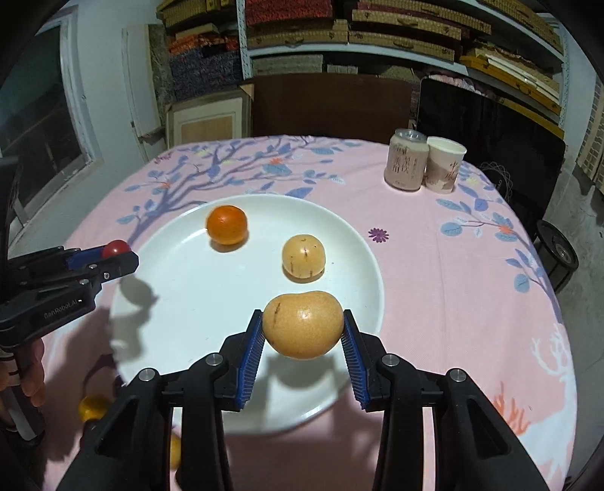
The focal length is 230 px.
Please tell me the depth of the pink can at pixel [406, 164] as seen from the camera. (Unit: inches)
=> 12.3in
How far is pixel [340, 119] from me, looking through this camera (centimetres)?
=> 104.1cm
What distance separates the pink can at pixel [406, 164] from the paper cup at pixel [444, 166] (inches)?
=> 2.7in
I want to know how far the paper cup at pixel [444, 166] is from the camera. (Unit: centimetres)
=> 30.3cm
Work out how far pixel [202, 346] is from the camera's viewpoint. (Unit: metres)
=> 0.178m
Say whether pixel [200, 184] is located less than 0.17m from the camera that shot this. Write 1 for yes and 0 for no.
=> 0
